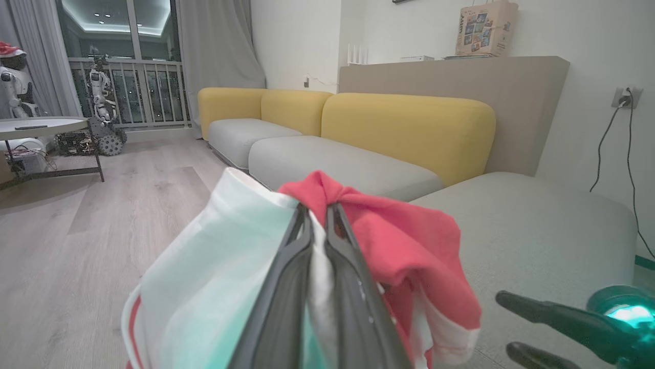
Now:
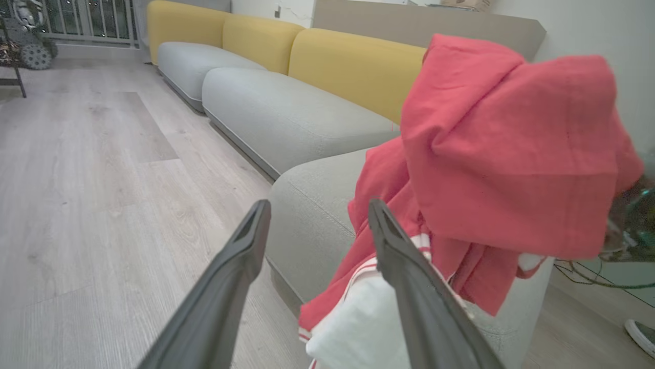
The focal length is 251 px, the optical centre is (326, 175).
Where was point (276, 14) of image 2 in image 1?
[305, 85]
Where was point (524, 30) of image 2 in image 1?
[545, 67]
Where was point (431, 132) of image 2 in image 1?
moved
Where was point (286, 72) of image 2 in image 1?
[319, 133]
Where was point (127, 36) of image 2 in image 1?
[181, 118]
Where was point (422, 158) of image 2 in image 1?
moved
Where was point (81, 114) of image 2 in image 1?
[149, 191]
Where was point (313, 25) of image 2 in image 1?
[339, 90]
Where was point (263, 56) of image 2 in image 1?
[298, 122]
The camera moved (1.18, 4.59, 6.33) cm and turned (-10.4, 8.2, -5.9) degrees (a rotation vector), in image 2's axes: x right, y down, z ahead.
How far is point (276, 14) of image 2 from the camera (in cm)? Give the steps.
In image 1: (305, 85)
Lens distortion: small
Corrected for the turn = (305, 85) rotated by (10.4, -8.2, 5.9) degrees = (278, 23)
Disparity in y = 23 - 14 = 9 px, too small to triangulate
Estimated depth ≈ 227.9 cm
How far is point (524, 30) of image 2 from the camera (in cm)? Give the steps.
In image 1: (545, 67)
Lens distortion: too large to triangulate
Estimated depth ≈ 101.6 cm
